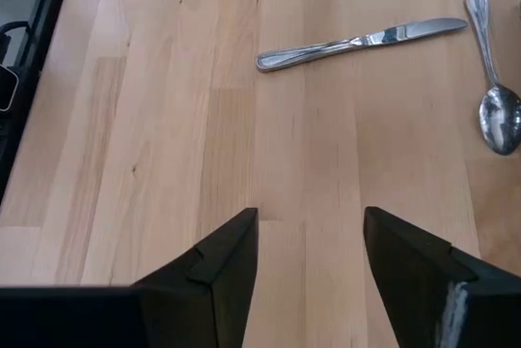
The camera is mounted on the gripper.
In the wrist camera image, pointing straight at the knife located at (x=276, y=59) requires the gripper to move up.
For the TCP to aim directly at the spoon located at (x=501, y=111), the required in-plane correction is 18.4 centimeters right and 0.9 centimeters up.
Along the tool axis, the spoon located at (x=501, y=111) sits beyond the tool tip by 18.3 centimeters.
The axial distance from the jaws to the knife located at (x=276, y=59) is 23.8 centimeters.
For alignment with the knife located at (x=276, y=59), the direction of travel is left.
